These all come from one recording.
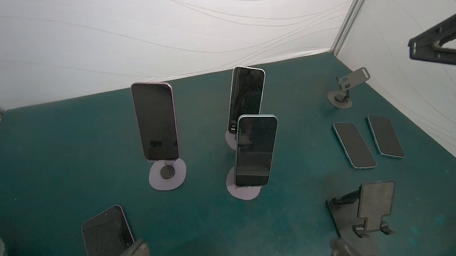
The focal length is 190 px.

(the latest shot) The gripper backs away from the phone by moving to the right.
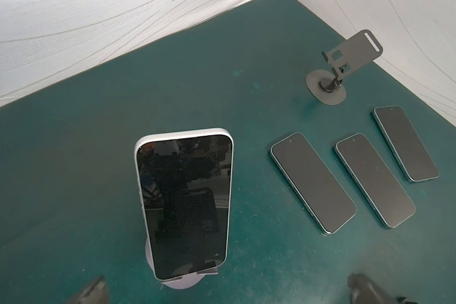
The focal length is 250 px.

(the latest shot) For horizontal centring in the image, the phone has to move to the left.
